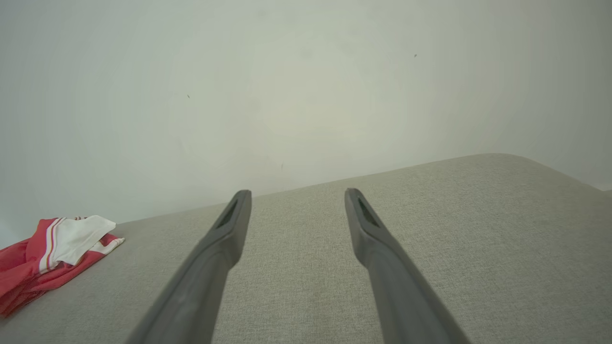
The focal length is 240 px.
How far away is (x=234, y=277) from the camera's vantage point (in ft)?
0.97

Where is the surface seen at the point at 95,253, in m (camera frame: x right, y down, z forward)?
(-0.391, 0.118, 0.415)

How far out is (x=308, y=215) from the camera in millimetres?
387

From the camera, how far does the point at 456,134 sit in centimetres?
61.3

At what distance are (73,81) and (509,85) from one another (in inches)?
45.50

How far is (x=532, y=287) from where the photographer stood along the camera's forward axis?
0.20 m

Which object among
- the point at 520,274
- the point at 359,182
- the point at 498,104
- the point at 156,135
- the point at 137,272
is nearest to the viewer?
the point at 520,274

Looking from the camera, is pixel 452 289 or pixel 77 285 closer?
pixel 452 289

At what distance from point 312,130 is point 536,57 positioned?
0.56 m

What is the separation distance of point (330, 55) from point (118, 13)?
0.53 metres

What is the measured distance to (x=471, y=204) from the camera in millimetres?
316

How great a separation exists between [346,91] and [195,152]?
18.09 inches

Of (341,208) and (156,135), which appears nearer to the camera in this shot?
(341,208)

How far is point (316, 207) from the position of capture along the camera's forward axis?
40.5cm

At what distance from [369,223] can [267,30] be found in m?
0.61

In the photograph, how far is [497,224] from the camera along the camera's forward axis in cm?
27.3

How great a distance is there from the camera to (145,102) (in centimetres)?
63.4

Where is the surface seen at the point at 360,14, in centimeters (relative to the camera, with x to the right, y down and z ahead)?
(11.8, -39.6, 52.2)

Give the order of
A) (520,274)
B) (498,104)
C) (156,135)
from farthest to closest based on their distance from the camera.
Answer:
(156,135)
(498,104)
(520,274)

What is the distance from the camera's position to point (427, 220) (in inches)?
12.13

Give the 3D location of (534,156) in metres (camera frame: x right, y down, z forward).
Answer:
(0.619, -0.089, 0.619)

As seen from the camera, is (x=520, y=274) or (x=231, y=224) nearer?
(x=231, y=224)

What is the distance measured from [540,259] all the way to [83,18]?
1003 millimetres
